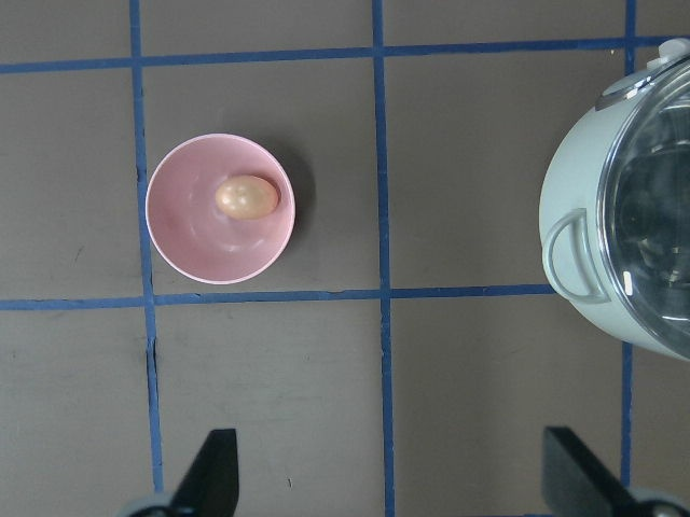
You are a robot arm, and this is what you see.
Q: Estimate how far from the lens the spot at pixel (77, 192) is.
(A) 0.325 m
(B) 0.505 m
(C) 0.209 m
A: (B) 0.505 m
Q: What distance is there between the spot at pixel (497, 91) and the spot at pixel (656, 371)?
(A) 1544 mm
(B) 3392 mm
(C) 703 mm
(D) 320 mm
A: (D) 320 mm
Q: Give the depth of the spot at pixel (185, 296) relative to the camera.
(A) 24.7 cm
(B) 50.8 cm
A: (B) 50.8 cm
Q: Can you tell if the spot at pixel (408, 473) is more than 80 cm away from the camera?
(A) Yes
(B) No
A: (B) No
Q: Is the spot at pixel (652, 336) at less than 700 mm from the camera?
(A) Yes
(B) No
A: (A) Yes
